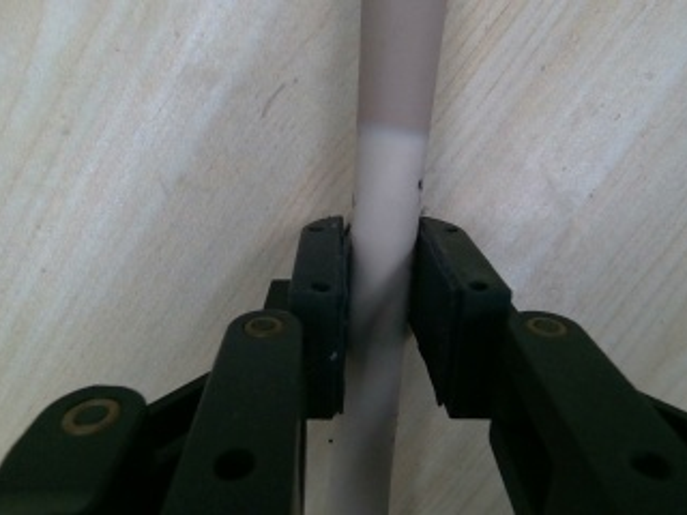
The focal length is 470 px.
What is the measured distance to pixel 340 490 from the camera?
100mm

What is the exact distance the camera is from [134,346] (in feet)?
0.372

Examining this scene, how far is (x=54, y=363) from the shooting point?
11.4 centimetres

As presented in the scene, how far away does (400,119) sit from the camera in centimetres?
8.2

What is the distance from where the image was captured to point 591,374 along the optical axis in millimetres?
62

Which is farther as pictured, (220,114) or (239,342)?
(220,114)

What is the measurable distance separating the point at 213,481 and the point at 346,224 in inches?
2.71

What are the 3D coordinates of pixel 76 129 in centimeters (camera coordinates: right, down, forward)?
(-6.2, -3.0, 10.8)

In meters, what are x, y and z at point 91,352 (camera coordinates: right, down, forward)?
(-0.062, 0.023, 0.114)

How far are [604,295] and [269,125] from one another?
0.293 ft

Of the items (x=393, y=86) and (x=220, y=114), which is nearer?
(x=393, y=86)

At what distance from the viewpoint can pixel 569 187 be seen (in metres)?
0.109

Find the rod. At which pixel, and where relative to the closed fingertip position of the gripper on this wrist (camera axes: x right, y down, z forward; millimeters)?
[385, 215], offset (-3, -14, -25)

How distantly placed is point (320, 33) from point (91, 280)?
8.0cm

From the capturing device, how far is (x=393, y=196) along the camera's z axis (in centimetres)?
8.6

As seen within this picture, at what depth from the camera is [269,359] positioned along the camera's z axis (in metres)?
0.066

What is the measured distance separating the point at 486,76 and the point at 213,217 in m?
0.071
